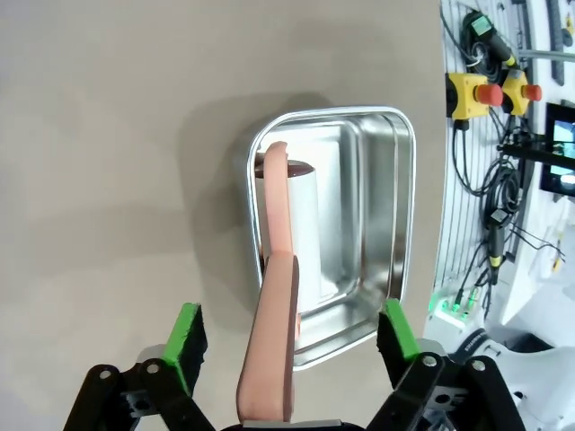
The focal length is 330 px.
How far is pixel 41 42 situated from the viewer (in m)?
0.135

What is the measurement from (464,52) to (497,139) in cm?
23.7

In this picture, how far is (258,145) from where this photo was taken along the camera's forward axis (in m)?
0.165

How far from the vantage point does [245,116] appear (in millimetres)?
213

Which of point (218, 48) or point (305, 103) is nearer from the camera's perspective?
point (218, 48)

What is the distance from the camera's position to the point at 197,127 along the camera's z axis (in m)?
0.201

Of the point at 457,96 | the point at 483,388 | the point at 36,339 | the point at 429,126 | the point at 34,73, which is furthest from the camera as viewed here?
the point at 457,96

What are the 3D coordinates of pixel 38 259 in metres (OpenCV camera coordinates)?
(-0.165, 0.026, 0.172)

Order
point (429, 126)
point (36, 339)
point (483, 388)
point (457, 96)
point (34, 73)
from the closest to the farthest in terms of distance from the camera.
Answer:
point (483, 388), point (34, 73), point (36, 339), point (429, 126), point (457, 96)

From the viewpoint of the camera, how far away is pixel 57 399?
19.8 centimetres

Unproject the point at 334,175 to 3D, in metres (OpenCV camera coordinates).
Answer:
(0.039, -0.036, 0.261)

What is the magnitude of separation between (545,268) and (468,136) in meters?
0.764

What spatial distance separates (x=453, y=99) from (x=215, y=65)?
447 mm

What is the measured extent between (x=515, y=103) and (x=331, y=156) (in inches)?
23.10

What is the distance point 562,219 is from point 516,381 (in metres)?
0.839

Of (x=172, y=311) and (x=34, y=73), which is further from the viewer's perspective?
(x=172, y=311)

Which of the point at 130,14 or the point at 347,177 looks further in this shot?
the point at 347,177

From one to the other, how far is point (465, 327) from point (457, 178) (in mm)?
306

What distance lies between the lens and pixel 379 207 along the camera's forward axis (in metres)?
0.262

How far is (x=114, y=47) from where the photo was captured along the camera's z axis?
0.524 ft

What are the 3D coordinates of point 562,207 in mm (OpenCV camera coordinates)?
(1001, -46, 879)

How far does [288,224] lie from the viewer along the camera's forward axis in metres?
0.178

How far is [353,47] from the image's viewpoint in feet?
0.765
